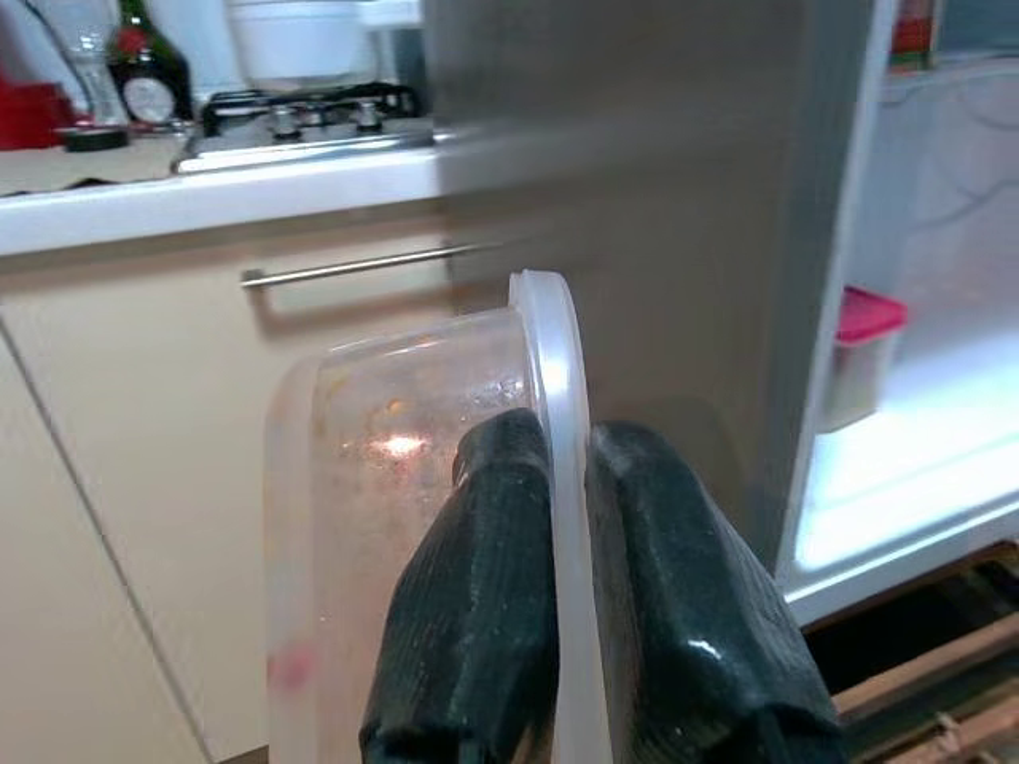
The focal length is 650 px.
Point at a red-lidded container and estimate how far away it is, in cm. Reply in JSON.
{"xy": [871, 319], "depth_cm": 36.5}
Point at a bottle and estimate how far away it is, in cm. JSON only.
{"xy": [150, 70], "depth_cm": 86.2}
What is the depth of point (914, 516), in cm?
32.7
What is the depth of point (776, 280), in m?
0.21
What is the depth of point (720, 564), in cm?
6.3
